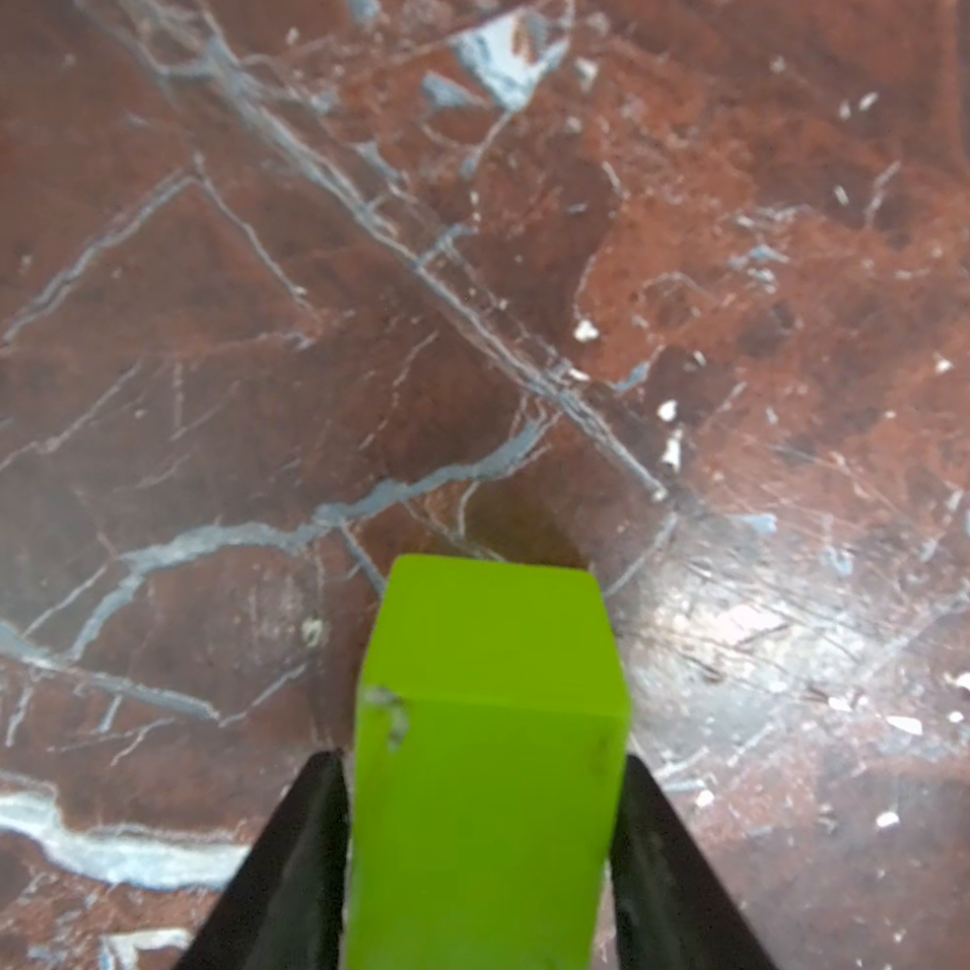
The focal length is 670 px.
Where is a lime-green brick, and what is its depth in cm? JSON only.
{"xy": [492, 689], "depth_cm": 7.4}
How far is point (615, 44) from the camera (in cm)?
8.1
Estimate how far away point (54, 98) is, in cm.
8.2
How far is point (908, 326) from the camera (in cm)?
8.9
